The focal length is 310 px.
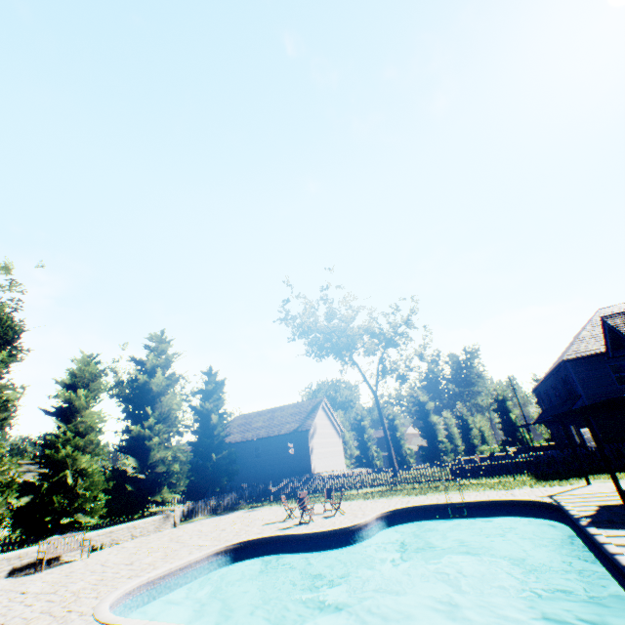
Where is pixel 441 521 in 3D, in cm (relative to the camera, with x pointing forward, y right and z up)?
(1488, 616, -997)

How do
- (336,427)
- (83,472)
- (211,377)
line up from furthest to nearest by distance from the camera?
1. (336,427)
2. (211,377)
3. (83,472)

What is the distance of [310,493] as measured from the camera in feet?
86.5

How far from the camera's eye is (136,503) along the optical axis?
66.3ft

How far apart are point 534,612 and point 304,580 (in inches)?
307

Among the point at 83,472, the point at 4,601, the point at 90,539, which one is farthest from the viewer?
the point at 83,472

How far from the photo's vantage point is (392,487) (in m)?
22.8

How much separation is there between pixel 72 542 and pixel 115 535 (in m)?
2.03

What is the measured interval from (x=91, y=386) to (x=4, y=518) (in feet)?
23.7

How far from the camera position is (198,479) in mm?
25844

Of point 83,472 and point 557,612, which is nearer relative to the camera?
point 557,612

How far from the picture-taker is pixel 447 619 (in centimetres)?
1012

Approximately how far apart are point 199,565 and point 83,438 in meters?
11.9

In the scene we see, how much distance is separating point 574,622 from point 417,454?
7604cm

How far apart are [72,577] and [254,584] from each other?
6.48 meters

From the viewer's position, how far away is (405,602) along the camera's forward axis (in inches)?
458

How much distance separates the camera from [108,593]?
8898 millimetres

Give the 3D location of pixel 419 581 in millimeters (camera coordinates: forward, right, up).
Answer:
(13188, 4513, -11354)

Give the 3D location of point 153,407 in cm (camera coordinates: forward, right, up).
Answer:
(2323, -1180, -708)

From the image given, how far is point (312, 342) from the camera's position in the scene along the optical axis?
37.3m

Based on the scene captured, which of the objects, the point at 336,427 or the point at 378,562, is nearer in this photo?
the point at 378,562

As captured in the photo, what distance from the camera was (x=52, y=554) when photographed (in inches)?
513

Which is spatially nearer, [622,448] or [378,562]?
[378,562]
